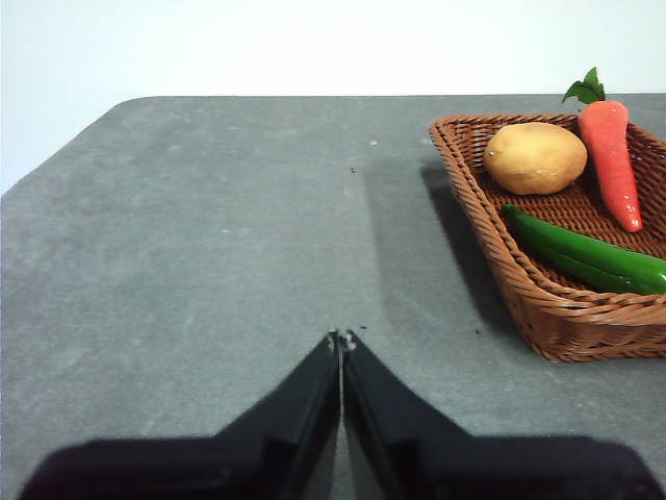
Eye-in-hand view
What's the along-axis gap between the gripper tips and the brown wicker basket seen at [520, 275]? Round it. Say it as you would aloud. Twelve centimetres
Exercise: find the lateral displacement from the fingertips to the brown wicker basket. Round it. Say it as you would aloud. Right by ten centimetres
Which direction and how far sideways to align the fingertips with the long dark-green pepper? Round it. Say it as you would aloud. Right by sixteen centimetres
